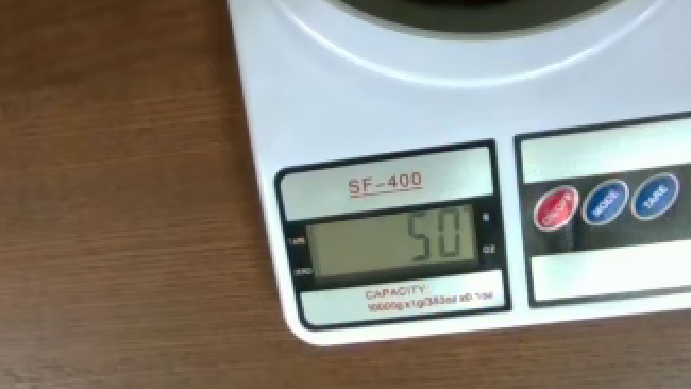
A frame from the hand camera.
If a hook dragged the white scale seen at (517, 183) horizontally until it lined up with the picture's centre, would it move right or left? left
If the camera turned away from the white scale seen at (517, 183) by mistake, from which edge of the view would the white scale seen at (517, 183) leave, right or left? right
